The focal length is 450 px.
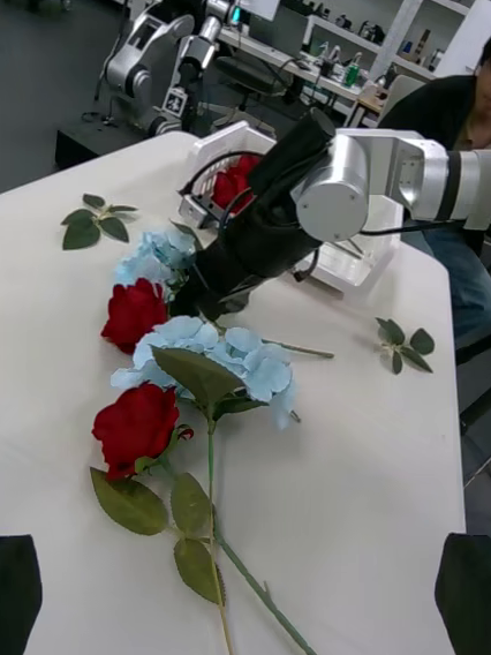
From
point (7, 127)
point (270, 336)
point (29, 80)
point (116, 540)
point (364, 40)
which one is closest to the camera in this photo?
point (116, 540)

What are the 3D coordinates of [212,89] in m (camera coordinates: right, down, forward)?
(-0.291, -2.106, 3.952)

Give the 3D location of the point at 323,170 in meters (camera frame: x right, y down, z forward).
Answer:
(0.071, -0.144, 0.412)

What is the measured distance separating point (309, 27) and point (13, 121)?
1.962 meters

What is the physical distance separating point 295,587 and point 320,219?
1.062 feet

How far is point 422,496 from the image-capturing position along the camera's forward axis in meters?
0.506

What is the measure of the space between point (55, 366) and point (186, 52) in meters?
1.862

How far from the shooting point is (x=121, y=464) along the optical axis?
377 millimetres

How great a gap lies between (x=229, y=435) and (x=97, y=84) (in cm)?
376.3

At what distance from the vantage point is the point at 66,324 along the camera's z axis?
20.03 inches

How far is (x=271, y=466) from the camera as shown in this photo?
466mm

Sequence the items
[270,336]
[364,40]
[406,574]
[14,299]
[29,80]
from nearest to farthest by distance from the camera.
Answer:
[406,574] < [14,299] < [270,336] < [29,80] < [364,40]

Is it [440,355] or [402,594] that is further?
[440,355]

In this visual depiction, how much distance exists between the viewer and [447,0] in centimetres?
422.4

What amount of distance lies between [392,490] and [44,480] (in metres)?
0.355

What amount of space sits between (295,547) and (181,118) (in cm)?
192.8

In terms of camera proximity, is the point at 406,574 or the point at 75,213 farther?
the point at 75,213

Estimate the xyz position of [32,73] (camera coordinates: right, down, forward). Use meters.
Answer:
(-1.528, -1.830, 3.188)

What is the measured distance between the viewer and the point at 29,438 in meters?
0.396

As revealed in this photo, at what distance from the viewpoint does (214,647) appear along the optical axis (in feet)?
1.080

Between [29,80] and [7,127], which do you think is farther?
[29,80]

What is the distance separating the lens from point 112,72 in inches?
75.55

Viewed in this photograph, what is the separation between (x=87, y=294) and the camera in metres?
0.557
